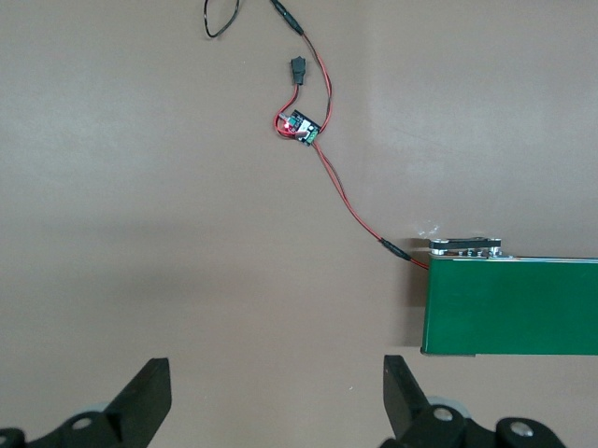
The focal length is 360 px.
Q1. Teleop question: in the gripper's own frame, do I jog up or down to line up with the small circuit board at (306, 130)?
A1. up

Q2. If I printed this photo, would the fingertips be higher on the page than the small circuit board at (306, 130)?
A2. no

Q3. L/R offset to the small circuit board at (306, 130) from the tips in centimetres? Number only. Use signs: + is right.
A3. 1.6

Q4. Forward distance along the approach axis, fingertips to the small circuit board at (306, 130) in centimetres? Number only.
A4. 40.6

